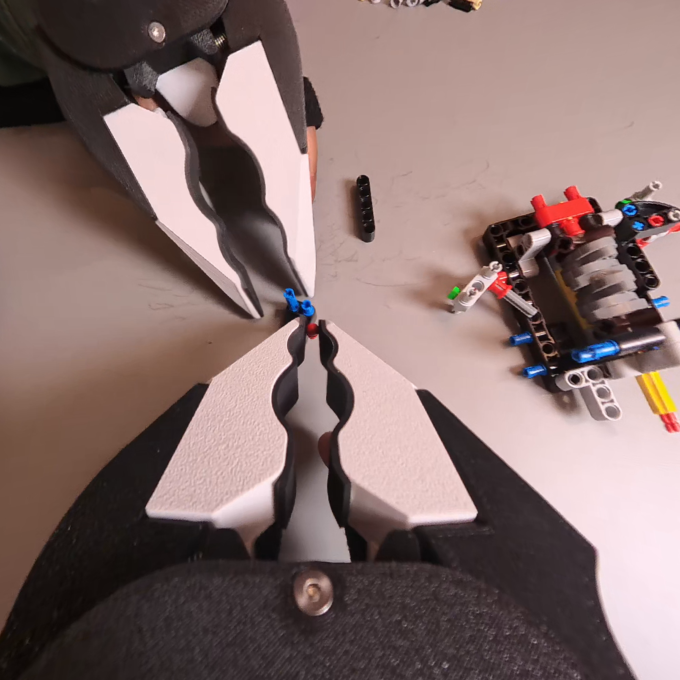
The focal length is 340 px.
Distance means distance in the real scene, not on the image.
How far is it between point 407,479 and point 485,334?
12.5 cm

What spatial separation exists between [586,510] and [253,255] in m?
0.202

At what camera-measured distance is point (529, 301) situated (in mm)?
171

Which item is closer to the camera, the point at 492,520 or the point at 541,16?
the point at 492,520

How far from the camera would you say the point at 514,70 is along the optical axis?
22.9cm

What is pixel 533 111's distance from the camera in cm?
21.8

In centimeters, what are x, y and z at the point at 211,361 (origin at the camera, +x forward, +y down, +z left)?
(17.8, 1.2, 7.0)

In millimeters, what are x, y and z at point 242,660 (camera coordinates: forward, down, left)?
(40, 41, 12)

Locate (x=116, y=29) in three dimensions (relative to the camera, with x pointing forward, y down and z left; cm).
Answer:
(12.0, -10.9, 8.0)

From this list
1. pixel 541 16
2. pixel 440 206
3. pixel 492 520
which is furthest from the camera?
pixel 541 16

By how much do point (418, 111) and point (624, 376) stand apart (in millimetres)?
187

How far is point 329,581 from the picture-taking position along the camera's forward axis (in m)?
0.050

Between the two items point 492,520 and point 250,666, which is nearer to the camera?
point 250,666

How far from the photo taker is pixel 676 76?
0.220m

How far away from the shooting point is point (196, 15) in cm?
12.2

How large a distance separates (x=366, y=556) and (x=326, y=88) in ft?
0.909

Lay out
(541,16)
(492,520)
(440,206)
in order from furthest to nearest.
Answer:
(541,16), (440,206), (492,520)

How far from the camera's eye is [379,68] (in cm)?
23.7

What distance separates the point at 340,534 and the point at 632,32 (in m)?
0.339

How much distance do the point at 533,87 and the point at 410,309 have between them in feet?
0.541

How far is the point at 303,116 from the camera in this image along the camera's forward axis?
0.463 feet

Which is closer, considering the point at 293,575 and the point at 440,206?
the point at 293,575

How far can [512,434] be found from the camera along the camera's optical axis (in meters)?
0.161
